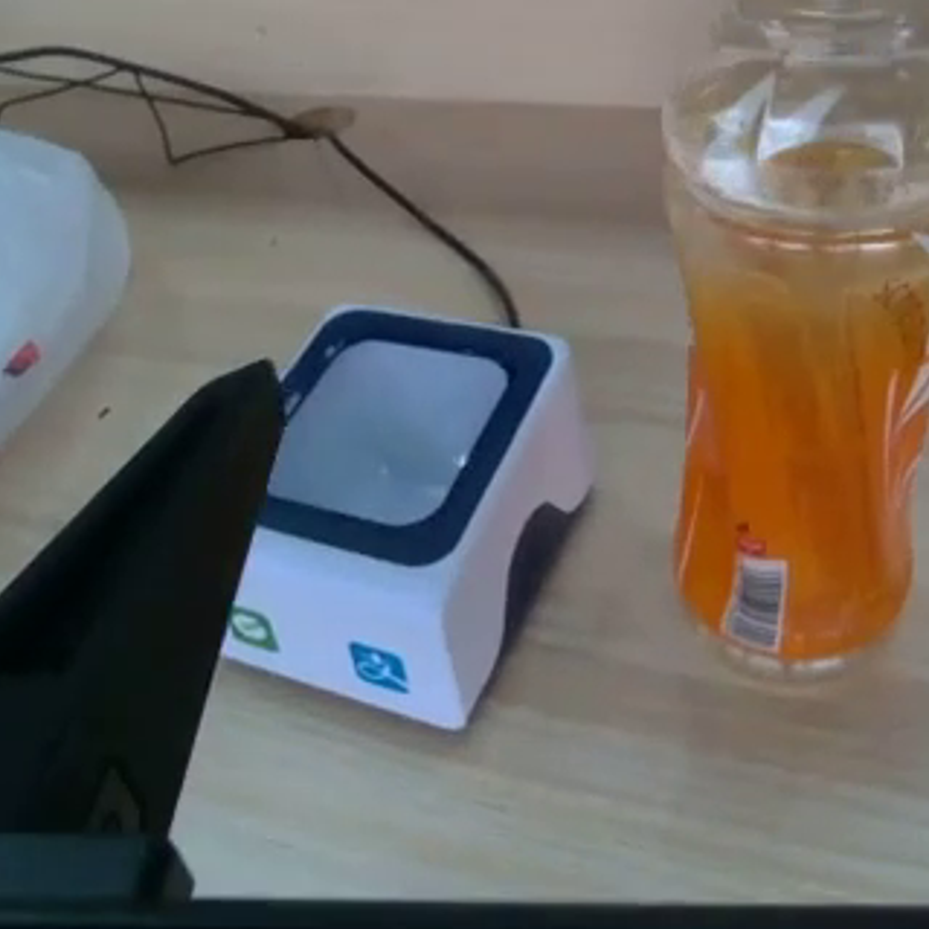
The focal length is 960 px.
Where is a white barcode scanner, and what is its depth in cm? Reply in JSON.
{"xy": [434, 460], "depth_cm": 28.3}
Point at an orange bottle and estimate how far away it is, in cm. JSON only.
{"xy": [834, 132], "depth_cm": 17.4}
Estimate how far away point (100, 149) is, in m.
0.615
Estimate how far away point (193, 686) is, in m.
0.094
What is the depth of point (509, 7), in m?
0.565
